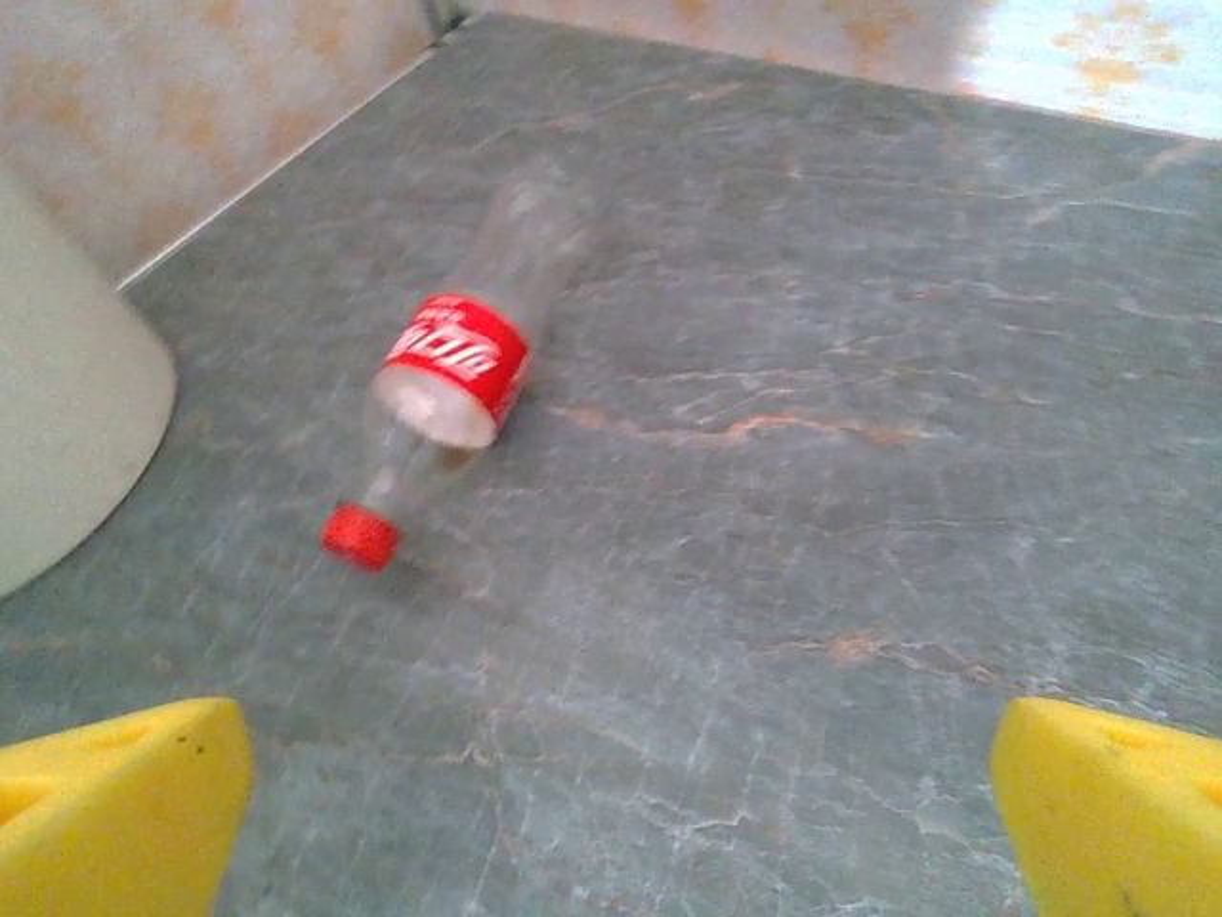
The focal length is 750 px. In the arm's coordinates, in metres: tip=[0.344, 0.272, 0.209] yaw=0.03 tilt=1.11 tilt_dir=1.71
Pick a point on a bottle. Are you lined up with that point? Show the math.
Bottle: at (449, 383)
Going straight down, the gripper lands at: (746, 900)
Offset right in the picture ≈ -0.107 m
Offset up in the picture ≈ 0.196 m
Picture right, in the arm's axes = (cos(yaw), sin(yaw)) = (cos(0.03), sin(0.03)) = (1.000, 0.030)
Picture up, in the arm's axes = (-sin(yaw), cos(yaw)) = (-0.030, 1.000)
Move = offset right × picture right + offset up × picture up = -0.107 × (1.000, 0.030) + 0.196 × (-0.030, 1.000) = (-0.113, 0.193) m
Target = tip + move = (0.344, 0.272) + (-0.113, 0.193) = (0.231, 0.465) m
Distance to move = √((-0.113)² + 0.193²) = 0.224 m
Lined up (within 0.02 m)? 0.224 ≥ 0.02, so no
